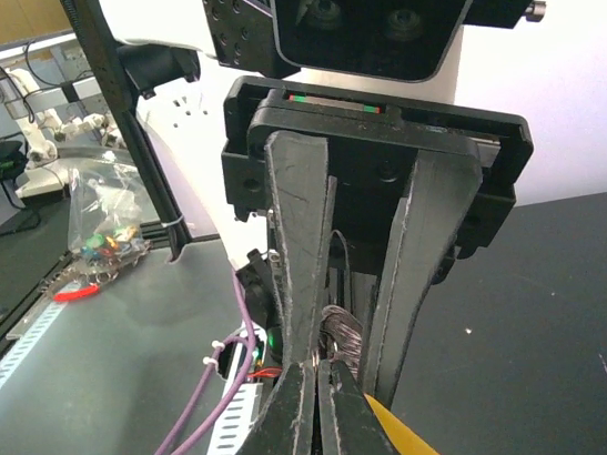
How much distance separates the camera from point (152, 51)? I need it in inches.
around 16.3 inches

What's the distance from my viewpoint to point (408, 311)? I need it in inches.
around 4.3 inches

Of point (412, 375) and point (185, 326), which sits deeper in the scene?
point (185, 326)

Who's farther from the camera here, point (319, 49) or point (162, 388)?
point (162, 388)

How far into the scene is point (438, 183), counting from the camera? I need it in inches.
around 4.8 inches

